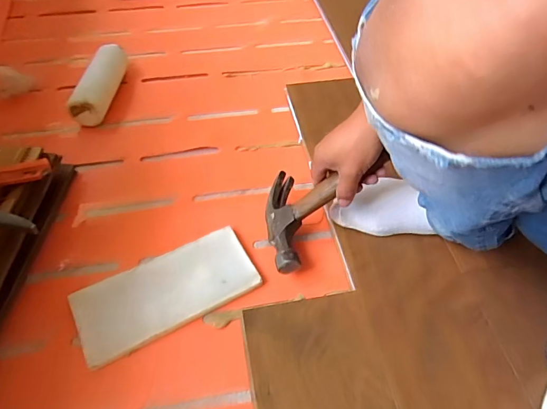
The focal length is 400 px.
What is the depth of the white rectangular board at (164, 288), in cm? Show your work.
Endpoints: (78, 336), (246, 252)
Physical size ~ 24.9 cm
Apparent size = sqrt((246 - 78)**2 + (336 - 252)**2) = 188 px
Depth = focal length * physical size / apparent size = 400 * 24.9 / 188 = 53.0 cm
